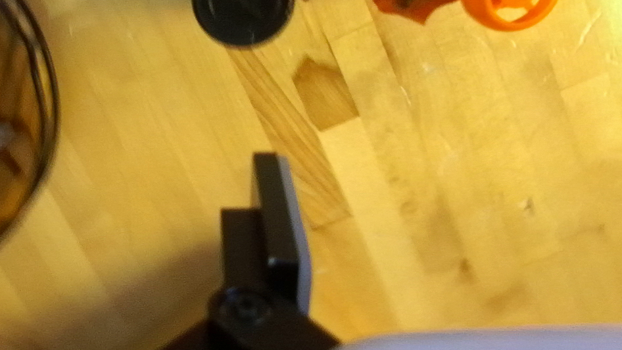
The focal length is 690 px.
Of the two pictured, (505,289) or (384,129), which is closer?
(384,129)

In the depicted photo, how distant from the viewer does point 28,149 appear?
37.1 centimetres

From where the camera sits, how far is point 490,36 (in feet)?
1.387

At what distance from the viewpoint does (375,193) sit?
45.2 cm

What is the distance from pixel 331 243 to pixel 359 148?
67 mm

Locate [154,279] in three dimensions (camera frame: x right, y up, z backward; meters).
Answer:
(-0.105, -0.070, -0.456)

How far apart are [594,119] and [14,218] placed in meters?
0.355

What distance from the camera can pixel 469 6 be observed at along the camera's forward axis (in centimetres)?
25.7

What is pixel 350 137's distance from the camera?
43.6cm

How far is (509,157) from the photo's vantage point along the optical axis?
454 millimetres

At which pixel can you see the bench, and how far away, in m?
(132, 102), 0.409 m

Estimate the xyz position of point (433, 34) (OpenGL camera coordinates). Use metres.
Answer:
(0.070, 0.083, -0.418)

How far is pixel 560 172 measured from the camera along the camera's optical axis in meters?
0.462

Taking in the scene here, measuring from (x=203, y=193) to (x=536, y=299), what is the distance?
0.233 metres

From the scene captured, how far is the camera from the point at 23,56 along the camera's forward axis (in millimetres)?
365

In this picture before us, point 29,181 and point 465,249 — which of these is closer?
point 29,181

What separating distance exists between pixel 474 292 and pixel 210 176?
0.193 meters

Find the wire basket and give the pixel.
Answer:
(50, 77)

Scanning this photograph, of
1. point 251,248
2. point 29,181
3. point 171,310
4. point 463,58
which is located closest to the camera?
point 251,248
